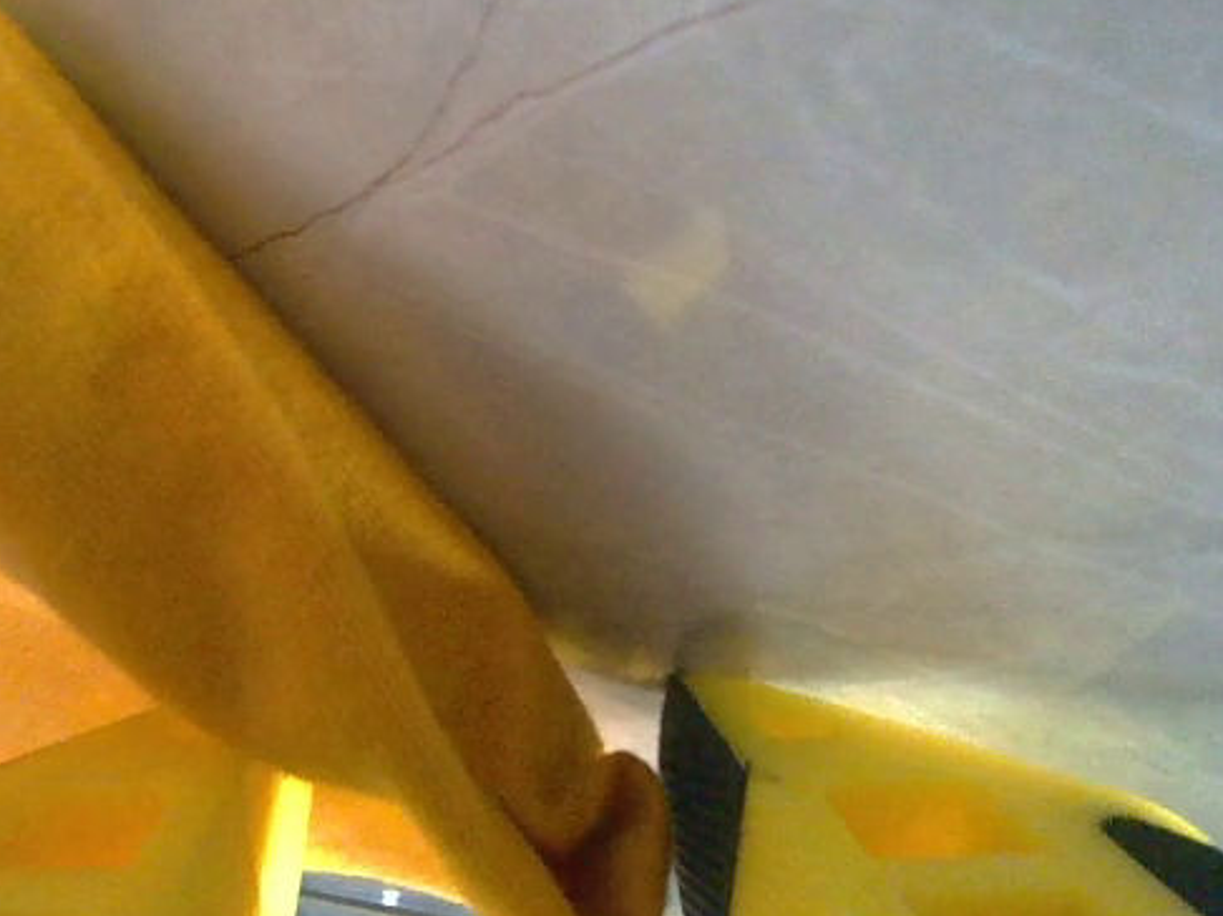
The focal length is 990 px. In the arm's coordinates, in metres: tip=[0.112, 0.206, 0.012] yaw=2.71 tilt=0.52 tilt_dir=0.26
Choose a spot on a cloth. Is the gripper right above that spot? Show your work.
Cloth: at (21, 479)
Going straight down, the gripper lands at: (517, 651)
Error right in the image ≈ -0.030 m
Error up in the image ≈ 0.036 m
Image right, in the arm's axes = (cos(yaw), sin(yaw)) = (cos(2.71), sin(2.71)) = (-0.908, 0.418)
Image up, in the arm's axes = (-sin(yaw), cos(yaw)) = (-0.418, -0.908)
Move = error right × image right + error up × image up = -0.030 × (-0.908, 0.418) + 0.036 × (-0.418, -0.908) = (0.012, -0.045) m
Target = tip + move = (0.112, 0.206) + (0.012, -0.045) = (0.124, 0.161) m
Length of the move = √(0.012² + (-0.045)²) = 0.047 m
Lined up (within 0.02 m)? 0.047 ≥ 0.02, so no
